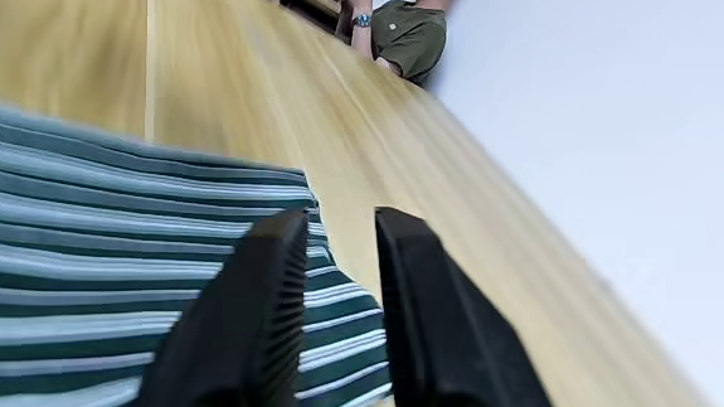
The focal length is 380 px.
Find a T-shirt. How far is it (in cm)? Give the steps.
Pixel: (409, 34)
Edges: (372, 33), (442, 50)
Apparent size = √((442 - 372)² + (50 - 33)²) = 72 px
Actual size ≈ 22.4 cm
Distance = focal length × actual size / apparent size = 380 × 22.4 / 72 = 118.2 cm
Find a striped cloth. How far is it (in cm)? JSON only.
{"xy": [82, 236], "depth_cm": 21.5}
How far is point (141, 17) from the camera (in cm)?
46.1
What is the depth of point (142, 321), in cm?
20.0
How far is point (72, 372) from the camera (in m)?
0.168
